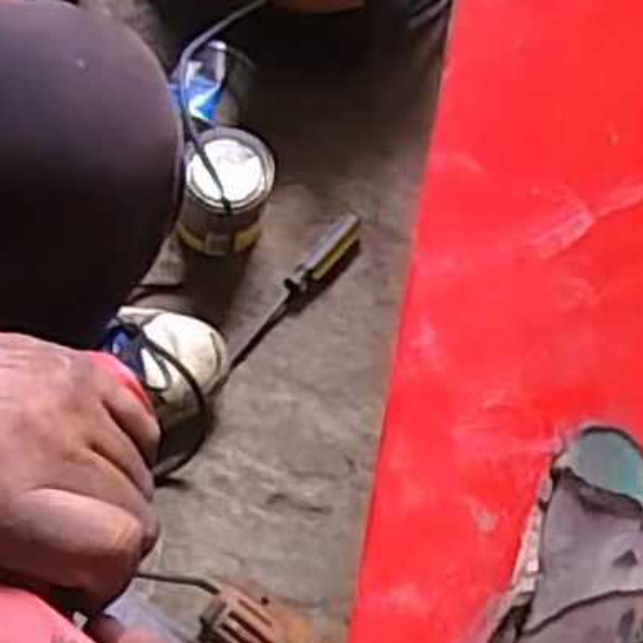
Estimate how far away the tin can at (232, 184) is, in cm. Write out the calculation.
Edge pixels: (225, 126), (225, 257)
True size across the view ≈ 10.2 cm
Apparent size = 257 - 126 = 131 px
Focal length ≈ 1110 px
Distance = focal length * true size / apparent size = 1110 * 10.2 / 131 = 86.4 cm
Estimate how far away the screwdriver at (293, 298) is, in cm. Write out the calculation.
Edge pixels: (361, 223), (228, 370)
True size across the view ≈ 15.9 cm
Apparent size = sqrt((361 - 228)^2 + (370 - 223)^2) = 198 px
Distance = focal length * true size / apparent size = 1110 * 15.9 / 198 = 89.1 cm
